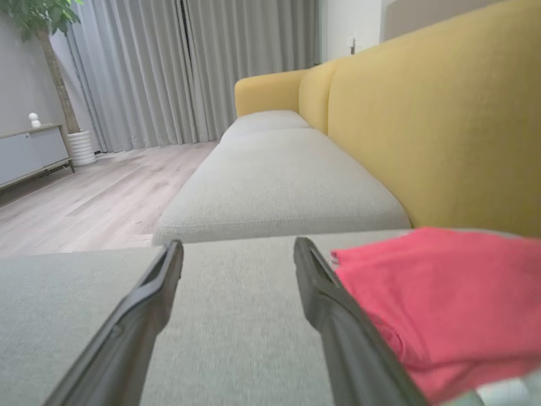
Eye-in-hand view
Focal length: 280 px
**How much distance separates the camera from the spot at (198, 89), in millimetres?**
I'd say 3440 millimetres.

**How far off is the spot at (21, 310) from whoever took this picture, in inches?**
10.7 inches.

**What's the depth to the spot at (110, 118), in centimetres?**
350.3 centimetres from the camera.

